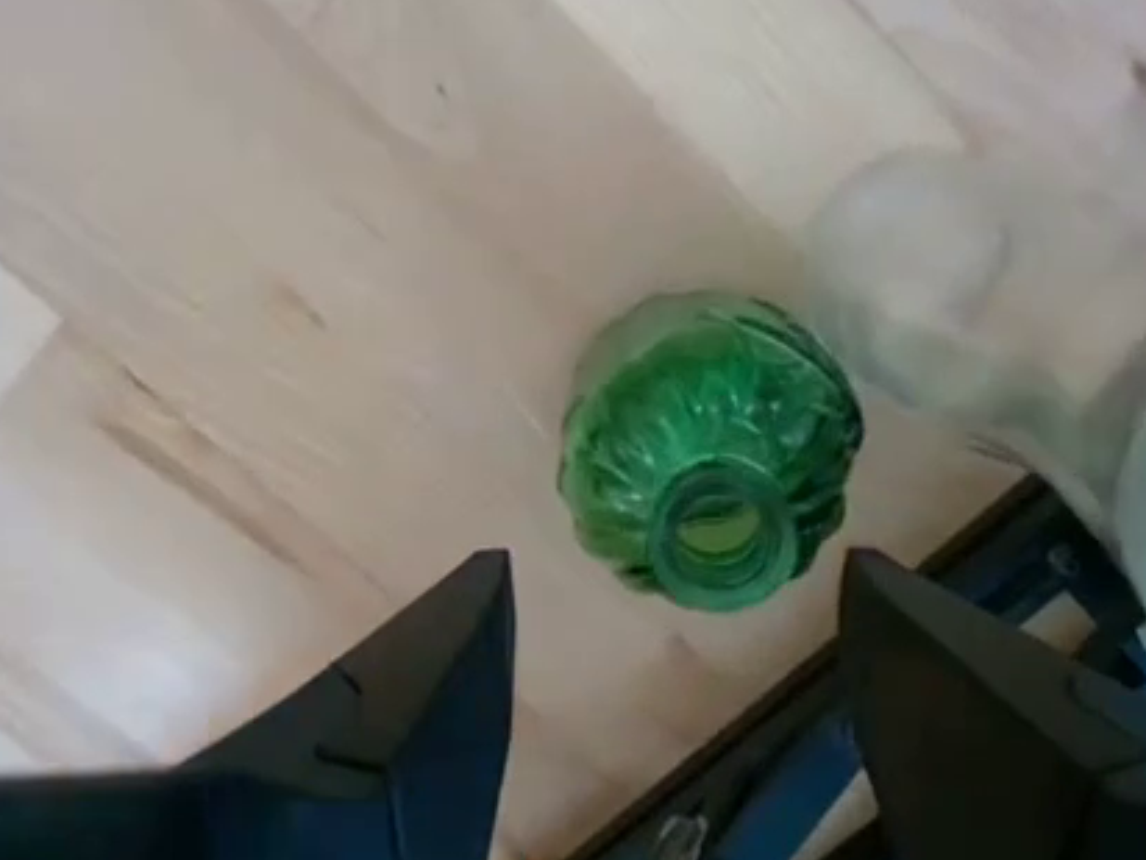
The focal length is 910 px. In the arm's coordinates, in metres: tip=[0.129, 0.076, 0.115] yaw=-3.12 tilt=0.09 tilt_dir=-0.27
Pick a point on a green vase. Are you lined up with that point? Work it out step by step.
Green vase: pixel (710, 482)
Going straight down, the gripper lands at: (693, 433)
Error right in the picture ≈ 0.004 m
Error up in the picture ≈ -0.007 m
Picture right, in the arm's axes = (cos(yaw), sin(yaw)) = (cos(-3.12), sin(-3.12)) = (-1.000, -0.022)
Picture up, in the arm's axes = (-sin(yaw), cos(yaw)) = (0.022, -1.000)
Move = error right × picture right + error up × picture up = 0.004 × (-1.000, -0.022) + (-0.007) × (0.022, -1.000) = (-0.004, 0.007) m
New position = tip + move = (0.129, 0.076) + (-0.004, 0.007) = (0.125, 0.083) m
Length of the move = √((-0.004)² + 0.007²) = 0.008 m
Lined up (within 0.02 m)? 0.008 < 0.02, so yes
